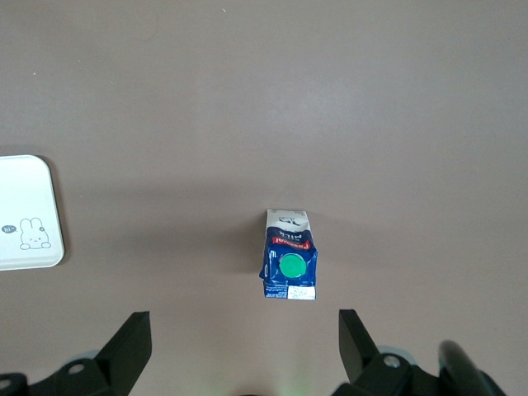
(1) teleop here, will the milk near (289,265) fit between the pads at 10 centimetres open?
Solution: yes
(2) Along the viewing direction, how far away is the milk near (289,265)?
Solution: 0.427 metres
